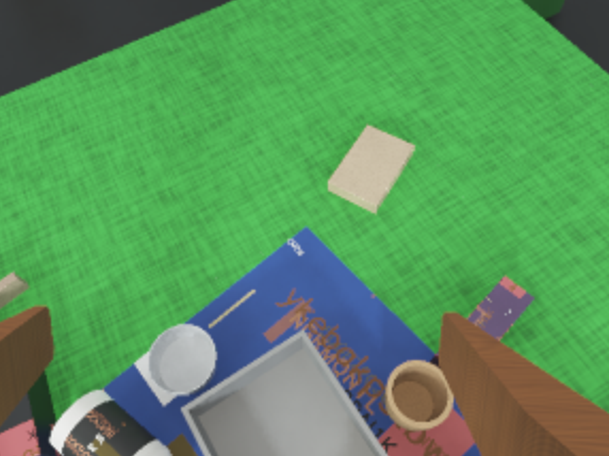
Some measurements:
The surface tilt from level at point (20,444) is 0°.
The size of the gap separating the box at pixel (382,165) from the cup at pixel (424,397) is 0.179 m.
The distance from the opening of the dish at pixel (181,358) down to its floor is 0.023 m.
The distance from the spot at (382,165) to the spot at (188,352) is 0.294 m.
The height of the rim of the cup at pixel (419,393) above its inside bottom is 0.050 m.
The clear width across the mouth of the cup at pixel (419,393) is 0.046 m.
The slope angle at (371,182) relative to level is 0°.
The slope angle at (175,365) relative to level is 0°.
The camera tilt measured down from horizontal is 62°.
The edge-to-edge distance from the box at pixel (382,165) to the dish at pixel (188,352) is 0.214 m.
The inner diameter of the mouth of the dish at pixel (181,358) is 0.063 m.
